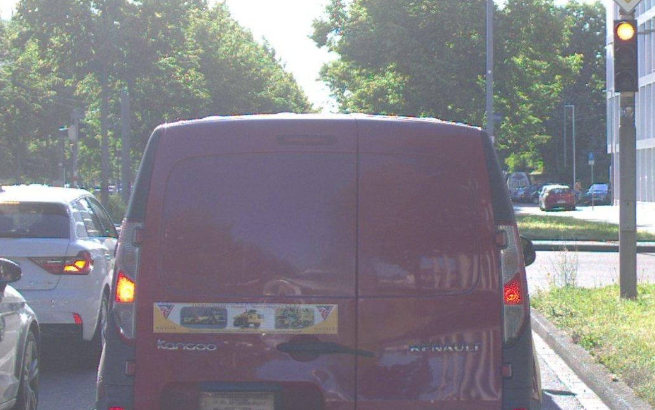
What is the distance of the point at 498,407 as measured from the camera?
8230 mm

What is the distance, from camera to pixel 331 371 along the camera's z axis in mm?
8219

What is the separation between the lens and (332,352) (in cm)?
817

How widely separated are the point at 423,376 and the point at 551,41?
196ft

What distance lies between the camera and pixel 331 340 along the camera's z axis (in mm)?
8196

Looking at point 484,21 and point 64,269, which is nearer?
point 64,269

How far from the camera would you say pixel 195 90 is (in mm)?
77939

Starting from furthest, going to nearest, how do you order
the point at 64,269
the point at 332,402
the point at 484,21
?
the point at 484,21 > the point at 64,269 > the point at 332,402

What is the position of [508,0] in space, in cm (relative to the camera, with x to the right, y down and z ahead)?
(559, -626, 6665)

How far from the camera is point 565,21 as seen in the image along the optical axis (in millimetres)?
66848

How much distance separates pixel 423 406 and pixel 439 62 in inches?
2296

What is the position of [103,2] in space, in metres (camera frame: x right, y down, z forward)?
(-7.14, -6.44, 69.55)

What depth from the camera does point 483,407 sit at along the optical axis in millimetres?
8237

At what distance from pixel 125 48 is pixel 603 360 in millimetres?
53096

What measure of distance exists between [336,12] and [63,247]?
5407 cm

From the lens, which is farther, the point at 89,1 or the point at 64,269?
the point at 89,1

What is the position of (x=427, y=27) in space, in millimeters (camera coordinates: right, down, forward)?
(3135, -5525, 67681)

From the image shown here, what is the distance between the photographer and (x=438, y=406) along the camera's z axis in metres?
8.22

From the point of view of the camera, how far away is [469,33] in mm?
67265

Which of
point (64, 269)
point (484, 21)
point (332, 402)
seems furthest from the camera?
point (484, 21)

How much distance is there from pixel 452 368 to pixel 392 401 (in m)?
0.26

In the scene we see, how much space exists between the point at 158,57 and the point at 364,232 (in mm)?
61904

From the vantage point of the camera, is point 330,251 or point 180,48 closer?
point 330,251
